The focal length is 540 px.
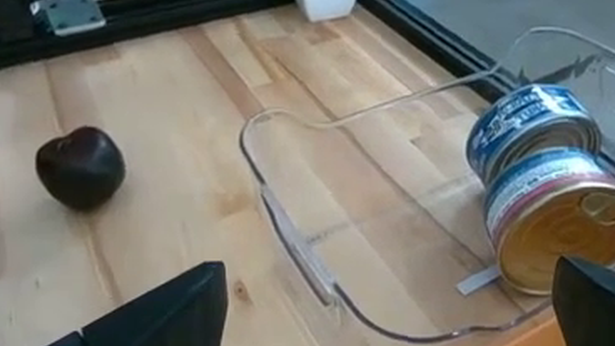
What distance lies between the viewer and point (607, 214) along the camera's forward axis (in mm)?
289

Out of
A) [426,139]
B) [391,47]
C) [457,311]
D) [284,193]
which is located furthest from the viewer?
[391,47]

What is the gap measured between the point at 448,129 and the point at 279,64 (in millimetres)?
190

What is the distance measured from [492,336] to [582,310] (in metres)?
0.238

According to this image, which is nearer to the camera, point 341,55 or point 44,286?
point 44,286

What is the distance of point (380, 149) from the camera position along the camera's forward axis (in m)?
0.448

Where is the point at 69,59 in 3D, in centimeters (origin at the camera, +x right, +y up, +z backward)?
(-24.1, 11.5, -57.8)

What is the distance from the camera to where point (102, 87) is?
21.03 inches

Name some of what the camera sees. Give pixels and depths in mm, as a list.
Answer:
- dark plum [79,169]: 379 mm

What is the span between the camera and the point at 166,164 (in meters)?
0.444

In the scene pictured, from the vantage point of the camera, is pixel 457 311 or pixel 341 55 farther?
pixel 341 55

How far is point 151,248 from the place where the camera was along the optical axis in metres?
0.377

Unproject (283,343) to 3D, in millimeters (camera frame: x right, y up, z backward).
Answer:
(-14, -100, -316)

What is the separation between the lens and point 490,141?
1.140 feet

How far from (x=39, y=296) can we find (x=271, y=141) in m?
0.206

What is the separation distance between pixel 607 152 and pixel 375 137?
18.3 centimetres

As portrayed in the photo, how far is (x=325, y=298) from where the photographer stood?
0.336m

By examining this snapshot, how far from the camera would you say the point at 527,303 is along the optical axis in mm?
325
